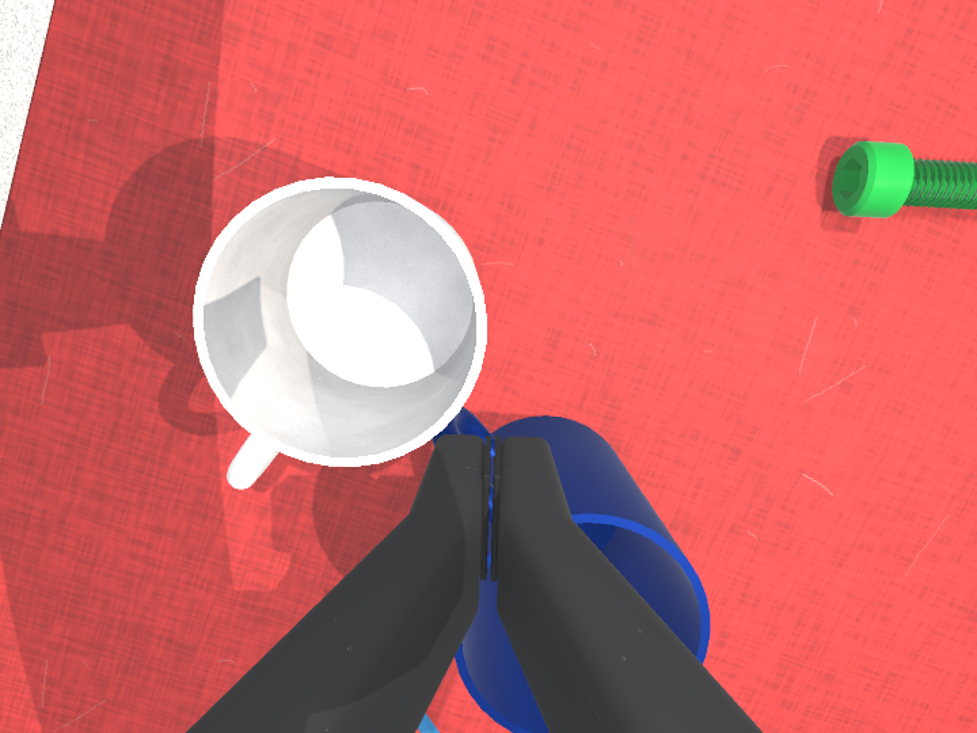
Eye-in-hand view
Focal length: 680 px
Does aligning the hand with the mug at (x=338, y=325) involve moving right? No
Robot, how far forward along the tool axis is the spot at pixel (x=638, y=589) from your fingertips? 12.1 cm
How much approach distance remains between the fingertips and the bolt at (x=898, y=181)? 17.0 cm
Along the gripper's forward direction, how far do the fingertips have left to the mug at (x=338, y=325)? 17.7 cm
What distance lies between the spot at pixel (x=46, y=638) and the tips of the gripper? 31.9 cm
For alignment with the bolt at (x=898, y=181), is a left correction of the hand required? No
